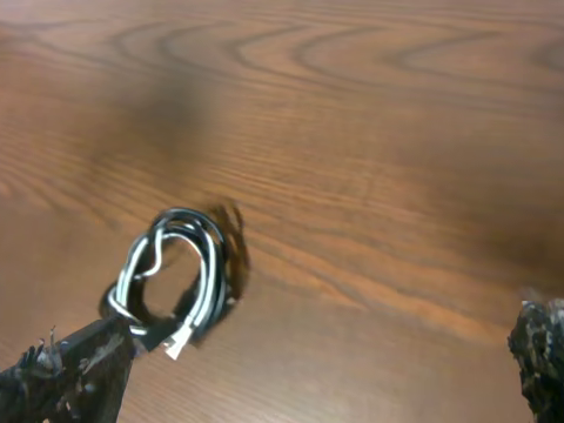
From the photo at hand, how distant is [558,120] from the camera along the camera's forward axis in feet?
0.959

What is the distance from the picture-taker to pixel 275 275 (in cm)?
32.6

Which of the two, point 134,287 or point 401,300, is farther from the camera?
point 134,287

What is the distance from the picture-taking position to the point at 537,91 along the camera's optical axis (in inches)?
12.12

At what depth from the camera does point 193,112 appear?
439 millimetres

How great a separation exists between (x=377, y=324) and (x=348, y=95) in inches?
8.69

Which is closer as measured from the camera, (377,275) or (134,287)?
(377,275)

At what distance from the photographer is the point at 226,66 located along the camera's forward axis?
452 mm

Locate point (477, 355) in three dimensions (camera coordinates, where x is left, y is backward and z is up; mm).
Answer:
(-134, -250, -99)

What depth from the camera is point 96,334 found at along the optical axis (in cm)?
8.5

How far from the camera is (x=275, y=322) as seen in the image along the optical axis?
30.9cm

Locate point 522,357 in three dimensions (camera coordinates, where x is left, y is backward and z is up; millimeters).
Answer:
(-58, -87, -35)

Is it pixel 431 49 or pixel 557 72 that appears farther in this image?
pixel 431 49

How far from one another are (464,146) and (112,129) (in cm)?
39.7

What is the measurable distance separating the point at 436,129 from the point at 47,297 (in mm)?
413

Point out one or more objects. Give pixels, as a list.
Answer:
- cables [181,280]

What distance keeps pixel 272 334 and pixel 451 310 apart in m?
0.139

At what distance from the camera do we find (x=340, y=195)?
0.334 m
